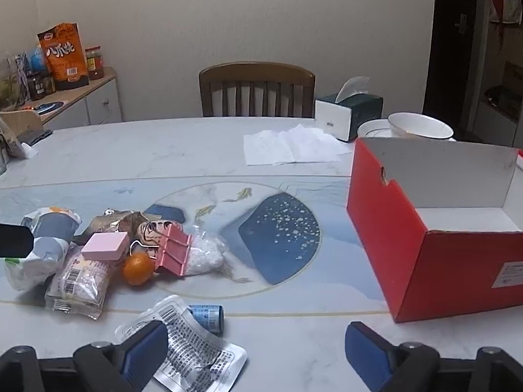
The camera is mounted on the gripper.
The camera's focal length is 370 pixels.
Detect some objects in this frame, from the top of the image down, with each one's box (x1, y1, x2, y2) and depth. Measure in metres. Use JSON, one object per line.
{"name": "orange snack bag", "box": [38, 23, 89, 90], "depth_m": 1.049}
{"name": "brown wooden chair", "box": [199, 62, 316, 118], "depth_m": 1.349}
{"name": "tissue box", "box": [315, 94, 383, 142], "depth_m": 0.672}
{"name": "white bowl", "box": [388, 112, 454, 140], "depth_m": 0.576}
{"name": "white bowl", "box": [358, 119, 393, 137], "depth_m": 0.637}
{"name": "pink binder clip", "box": [156, 224, 191, 276], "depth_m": 0.384}
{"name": "pink eraser", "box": [82, 232, 129, 261], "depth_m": 0.355}
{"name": "clear plastic snack package", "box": [45, 244, 116, 320], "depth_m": 0.328}
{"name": "orange fruit", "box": [121, 252, 155, 286], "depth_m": 0.363}
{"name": "blue can", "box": [189, 305, 224, 335], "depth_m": 0.316}

